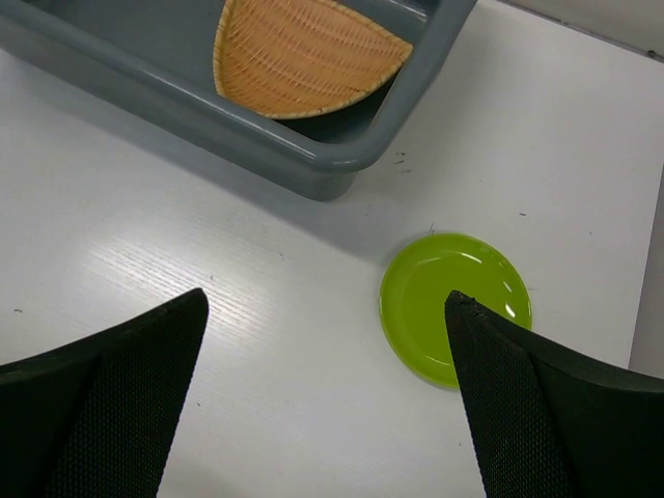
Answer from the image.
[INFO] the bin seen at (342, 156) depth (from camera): 29.0 centimetres.
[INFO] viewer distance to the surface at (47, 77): 45.9 centimetres.
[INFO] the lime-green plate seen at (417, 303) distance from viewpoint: 40.0 centimetres.
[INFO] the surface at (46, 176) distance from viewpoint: 42.0 centimetres.
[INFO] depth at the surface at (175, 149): 44.0 centimetres.
